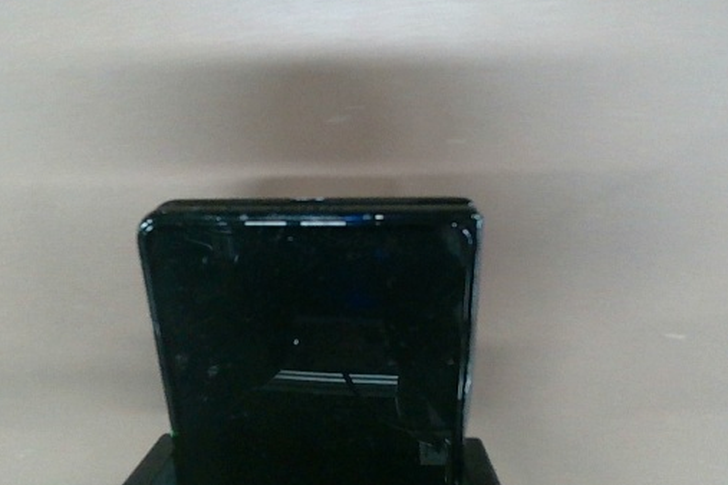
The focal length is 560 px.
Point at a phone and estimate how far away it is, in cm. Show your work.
Pixel: (312, 319)
Endpoints: (167, 398), (465, 398)
Apparent span = 465 − 167 = 298 px
Actual span ≈ 7.1 cm
Distance = focal length × actual span / apparent span = 560 × 7.1 / 298 = 13.3 cm
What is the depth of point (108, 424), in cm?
20.3
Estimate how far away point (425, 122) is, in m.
0.165
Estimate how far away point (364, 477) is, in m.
0.137
